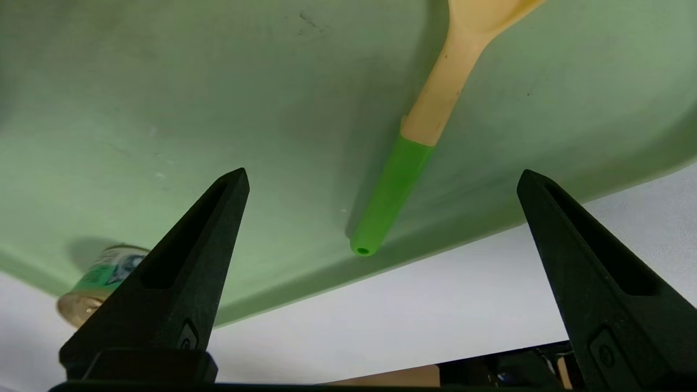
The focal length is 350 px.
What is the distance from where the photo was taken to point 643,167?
13.2cm

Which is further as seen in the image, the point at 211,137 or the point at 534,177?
the point at 211,137

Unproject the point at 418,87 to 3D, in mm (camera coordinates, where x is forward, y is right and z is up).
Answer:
(126, 24, 40)

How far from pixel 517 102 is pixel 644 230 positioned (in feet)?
0.32

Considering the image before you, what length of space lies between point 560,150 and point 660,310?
82mm

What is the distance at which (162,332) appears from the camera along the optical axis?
63mm

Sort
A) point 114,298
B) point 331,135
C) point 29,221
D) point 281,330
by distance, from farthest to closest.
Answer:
1. point 281,330
2. point 29,221
3. point 331,135
4. point 114,298

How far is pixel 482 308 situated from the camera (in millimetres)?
220

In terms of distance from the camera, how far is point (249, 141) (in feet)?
0.50

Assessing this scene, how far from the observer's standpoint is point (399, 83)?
126mm

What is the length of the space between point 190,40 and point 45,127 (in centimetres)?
9.4

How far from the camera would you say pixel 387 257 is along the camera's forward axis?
185mm

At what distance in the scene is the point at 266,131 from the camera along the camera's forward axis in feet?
0.48

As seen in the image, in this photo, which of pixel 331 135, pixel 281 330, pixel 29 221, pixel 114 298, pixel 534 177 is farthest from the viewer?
pixel 281 330

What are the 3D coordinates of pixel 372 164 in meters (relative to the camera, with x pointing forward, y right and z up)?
(0.152, 0.009, 0.014)

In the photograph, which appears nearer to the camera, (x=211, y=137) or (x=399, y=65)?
(x=399, y=65)

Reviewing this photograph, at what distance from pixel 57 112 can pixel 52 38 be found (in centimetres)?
3.7

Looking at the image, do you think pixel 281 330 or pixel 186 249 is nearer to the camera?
pixel 186 249

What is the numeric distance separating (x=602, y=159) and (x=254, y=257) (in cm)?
17.9

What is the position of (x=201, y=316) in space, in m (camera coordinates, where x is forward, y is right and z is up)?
(0.079, -0.034, -0.027)

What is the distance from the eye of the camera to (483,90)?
0.12 metres

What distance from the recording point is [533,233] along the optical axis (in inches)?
4.17

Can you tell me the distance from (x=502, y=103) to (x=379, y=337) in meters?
0.20
